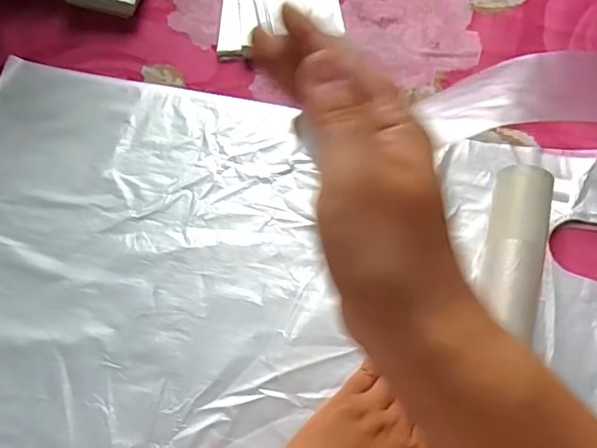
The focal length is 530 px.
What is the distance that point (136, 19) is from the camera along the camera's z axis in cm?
48.1

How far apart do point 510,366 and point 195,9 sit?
0.43 meters

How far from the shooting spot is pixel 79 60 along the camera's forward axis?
1.518ft

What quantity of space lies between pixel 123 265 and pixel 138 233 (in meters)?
0.03

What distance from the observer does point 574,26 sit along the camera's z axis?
1.482 feet

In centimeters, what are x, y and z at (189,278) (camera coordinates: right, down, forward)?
(-7.9, 4.1, 38.3)

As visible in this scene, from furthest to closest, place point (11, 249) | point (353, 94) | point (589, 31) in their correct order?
point (589, 31) > point (11, 249) > point (353, 94)

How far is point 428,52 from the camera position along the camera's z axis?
1.481 ft

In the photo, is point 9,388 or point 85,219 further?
point 85,219

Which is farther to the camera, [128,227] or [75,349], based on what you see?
[128,227]

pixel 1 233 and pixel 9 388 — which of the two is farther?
pixel 1 233

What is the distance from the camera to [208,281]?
0.38 metres

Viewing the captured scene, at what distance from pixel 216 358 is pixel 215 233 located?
0.09m

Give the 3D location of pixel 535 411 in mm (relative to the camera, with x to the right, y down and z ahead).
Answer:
(76, 60, 164)

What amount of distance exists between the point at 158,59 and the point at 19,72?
4.43 inches

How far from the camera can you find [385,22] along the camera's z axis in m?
0.46

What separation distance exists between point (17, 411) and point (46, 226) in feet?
0.45

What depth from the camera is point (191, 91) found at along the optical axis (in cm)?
44.6

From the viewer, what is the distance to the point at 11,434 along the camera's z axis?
0.34 m

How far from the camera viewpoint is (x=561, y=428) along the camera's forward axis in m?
0.16

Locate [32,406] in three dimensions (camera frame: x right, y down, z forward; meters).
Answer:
(-0.176, 0.122, 0.345)

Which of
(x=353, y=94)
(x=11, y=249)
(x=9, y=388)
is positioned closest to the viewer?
(x=353, y=94)

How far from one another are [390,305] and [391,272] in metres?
0.01
